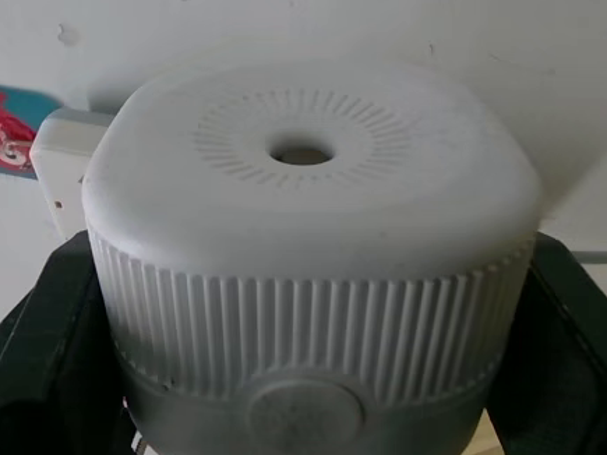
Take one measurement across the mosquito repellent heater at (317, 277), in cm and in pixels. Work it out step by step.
Real size: about 5.2 cm
Endpoints: (98, 277), (525, 277)
Size in the image = 525 - 98 = 427 px
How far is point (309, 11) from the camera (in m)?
0.23
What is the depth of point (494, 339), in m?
0.07
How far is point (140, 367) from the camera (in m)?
0.07
